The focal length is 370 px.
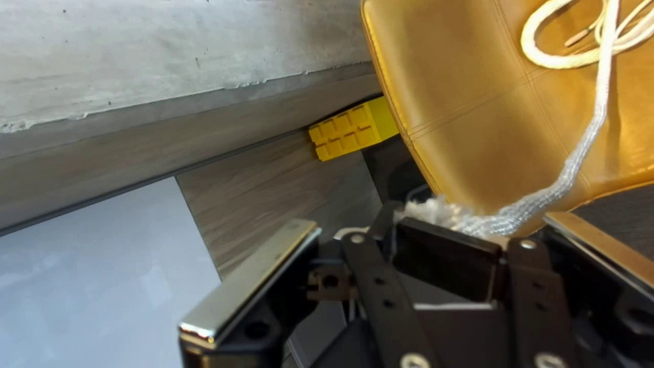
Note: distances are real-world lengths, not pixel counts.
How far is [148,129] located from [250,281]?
45.9 cm

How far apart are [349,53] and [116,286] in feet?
2.677

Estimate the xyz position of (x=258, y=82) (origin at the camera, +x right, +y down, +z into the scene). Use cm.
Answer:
(-10.5, -15.7, 57.8)

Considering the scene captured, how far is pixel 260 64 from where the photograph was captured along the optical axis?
0.589 meters

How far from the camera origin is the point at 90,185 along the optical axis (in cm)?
75.1

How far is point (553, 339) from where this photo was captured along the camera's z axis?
7.4 centimetres

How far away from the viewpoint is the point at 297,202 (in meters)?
1.410

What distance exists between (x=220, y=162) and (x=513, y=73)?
0.903 m

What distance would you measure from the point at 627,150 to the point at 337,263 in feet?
1.980

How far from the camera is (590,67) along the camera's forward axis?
21.61 inches

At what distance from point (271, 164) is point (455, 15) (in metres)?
0.927

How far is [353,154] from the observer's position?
1.681 meters

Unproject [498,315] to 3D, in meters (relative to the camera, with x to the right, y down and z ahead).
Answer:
(0.042, 0.032, 0.092)

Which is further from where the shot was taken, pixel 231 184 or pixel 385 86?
pixel 231 184

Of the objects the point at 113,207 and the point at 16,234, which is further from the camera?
the point at 113,207

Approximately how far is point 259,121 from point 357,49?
0.257m

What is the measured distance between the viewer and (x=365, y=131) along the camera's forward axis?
1.363 meters

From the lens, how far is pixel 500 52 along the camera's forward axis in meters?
0.579

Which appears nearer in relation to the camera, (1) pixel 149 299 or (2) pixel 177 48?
(2) pixel 177 48

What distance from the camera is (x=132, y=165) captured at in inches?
27.74

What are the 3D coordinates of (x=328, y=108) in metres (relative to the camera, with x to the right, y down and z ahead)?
(0.007, -0.221, 1.088)

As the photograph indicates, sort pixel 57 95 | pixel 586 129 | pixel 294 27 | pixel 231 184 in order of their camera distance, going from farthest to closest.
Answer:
pixel 231 184, pixel 294 27, pixel 586 129, pixel 57 95

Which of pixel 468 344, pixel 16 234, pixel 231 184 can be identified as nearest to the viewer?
pixel 468 344
